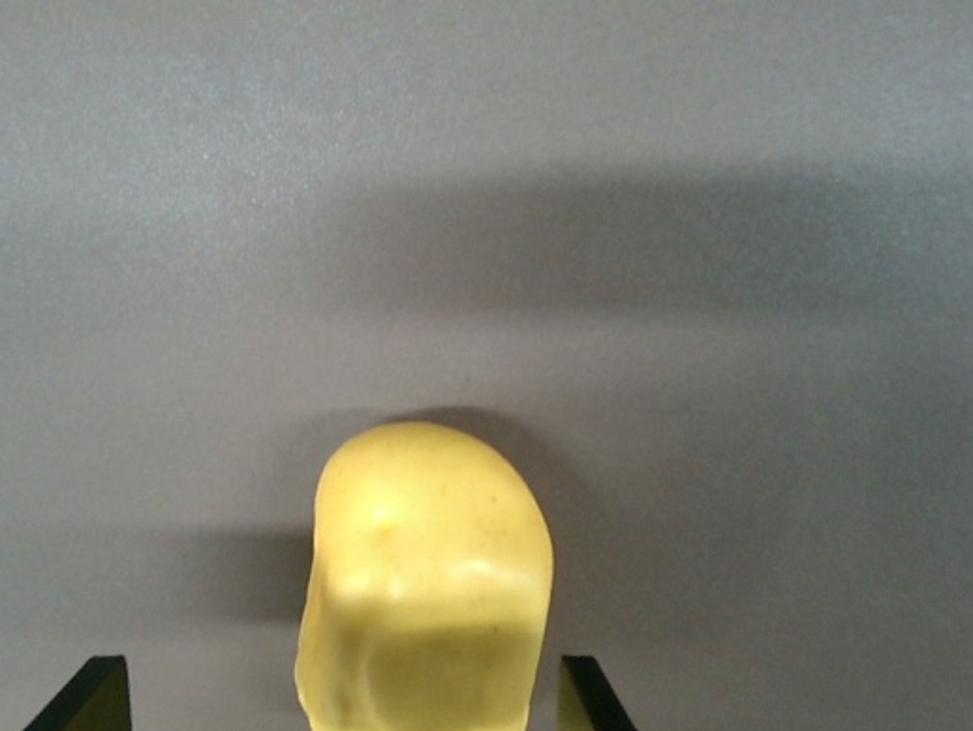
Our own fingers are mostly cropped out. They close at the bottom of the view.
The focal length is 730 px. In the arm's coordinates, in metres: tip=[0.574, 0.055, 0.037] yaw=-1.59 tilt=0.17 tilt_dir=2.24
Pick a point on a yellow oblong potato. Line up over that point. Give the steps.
Yellow oblong potato: pixel (423, 609)
Spot straight below the gripper: (345, 704)
Gap right in the image ≈ 0.019 m
Gap up in the image ≈ 0.030 m
Image right, in the arm's axes = (cos(yaw), sin(yaw)) = (cos(-1.59), sin(-1.59)) = (-0.019, -1.000)
Image up, in the arm's axes = (-sin(yaw), cos(yaw)) = (1.000, -0.019)
Move = gap right · image right + gap up · image up = 0.019 · (-0.019, -1.000) + 0.030 · (1.000, -0.019) = (0.030, -0.020) m
Target = tip + move = (0.574, 0.055) + (0.030, -0.020) = (0.604, 0.035) m
Length of the move = √(0.030² + (-0.020)²) = 0.036 m
Already lined up (within 0.02 m)? 0.036 ≥ 0.02, so no
